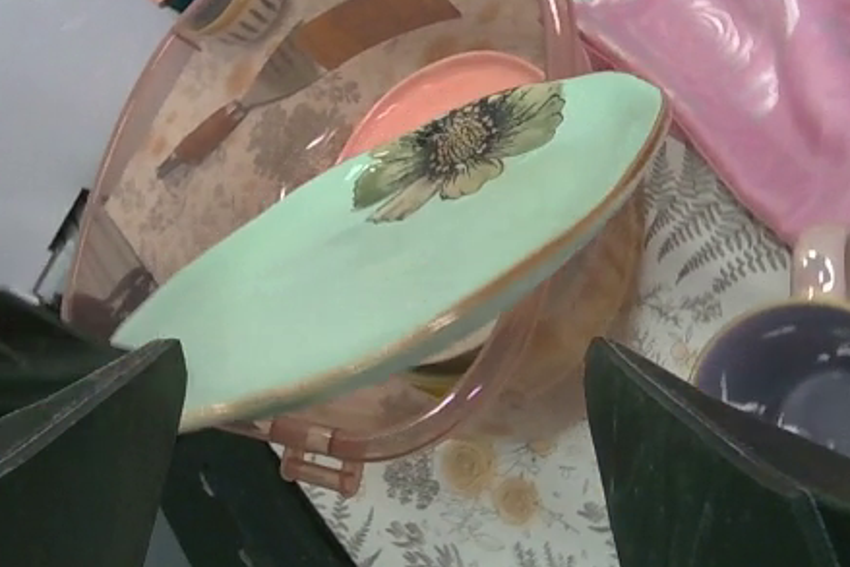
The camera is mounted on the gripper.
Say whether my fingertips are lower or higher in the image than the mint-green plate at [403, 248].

In the image, the fingertips appear lower than the mint-green plate at [403, 248].

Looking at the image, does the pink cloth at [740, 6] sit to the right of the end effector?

Yes

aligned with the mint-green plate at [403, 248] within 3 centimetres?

No

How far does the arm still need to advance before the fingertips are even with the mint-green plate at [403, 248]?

Estimated 7.1 centimetres.

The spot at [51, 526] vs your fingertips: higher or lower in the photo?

In the photo, the spot at [51, 526] appears lower than the fingertips.

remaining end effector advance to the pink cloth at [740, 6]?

About 32.1 centimetres.

